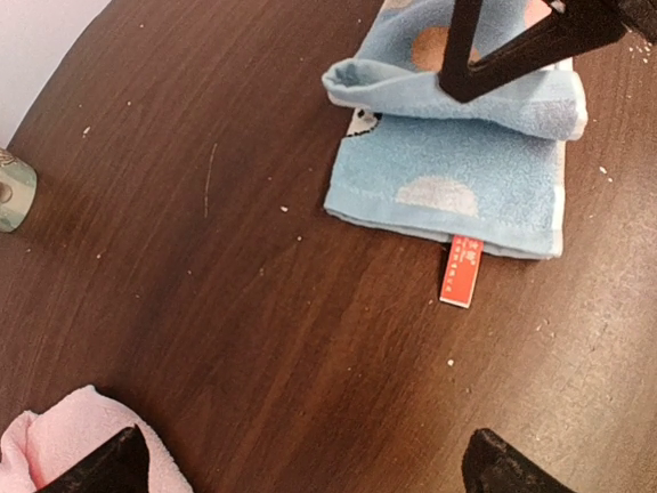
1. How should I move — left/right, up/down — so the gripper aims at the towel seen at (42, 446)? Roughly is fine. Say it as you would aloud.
Nineteen centimetres to the left / twelve centimetres down.
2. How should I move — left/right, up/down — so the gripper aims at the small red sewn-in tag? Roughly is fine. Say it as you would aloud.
Eight centimetres to the right / one centimetre up.
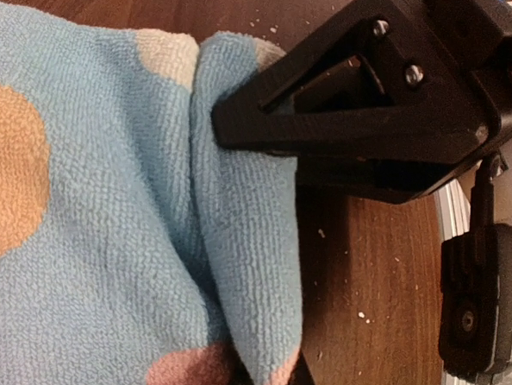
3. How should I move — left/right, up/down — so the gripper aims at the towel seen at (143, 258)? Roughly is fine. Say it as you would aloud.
Three centimetres to the left / four centimetres up.
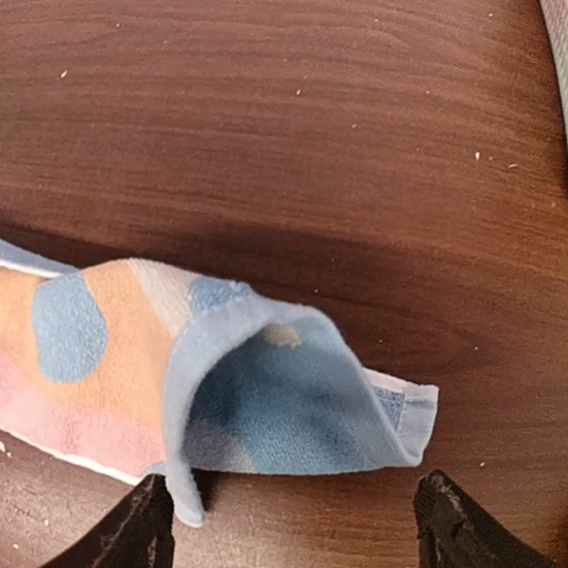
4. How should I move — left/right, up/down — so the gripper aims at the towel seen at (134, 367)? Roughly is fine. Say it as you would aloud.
Six centimetres to the left / zero centimetres up.
